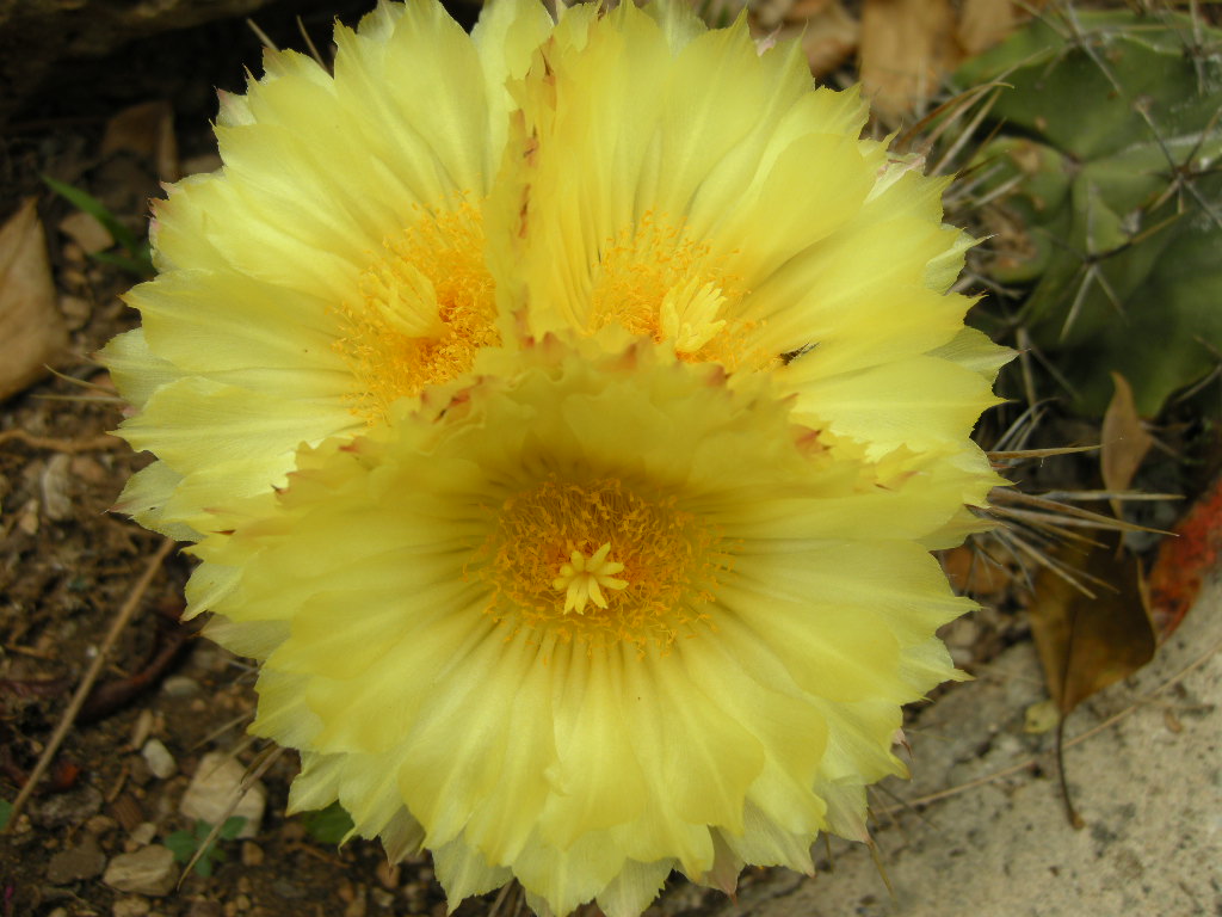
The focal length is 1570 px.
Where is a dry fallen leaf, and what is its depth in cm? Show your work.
Position in the image: (1090, 627)
Edge pixels: (1065, 713), (1114, 549)
Apparent span = √((1114 − 1065)² + (713 − 549)²) = 171 px
Actual span ≈ 2.0 cm
Distance from the camera = focal length × actual span / apparent span = 1570 × 2.0 / 171 = 18.4 cm
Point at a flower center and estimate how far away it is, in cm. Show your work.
Position in the image: (602, 564)
Edge pixels: (479, 552), (721, 576)
Apparent span = √((721 − 479)² + (576 − 552)²) = 243 px
Actual span ≈ 2.3 cm
Distance from the camera = focal length × actual span / apparent span = 1570 × 2.3 / 243 = 14.9 cm
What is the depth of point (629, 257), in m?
0.147
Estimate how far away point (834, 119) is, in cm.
14.5
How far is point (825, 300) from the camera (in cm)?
14.5
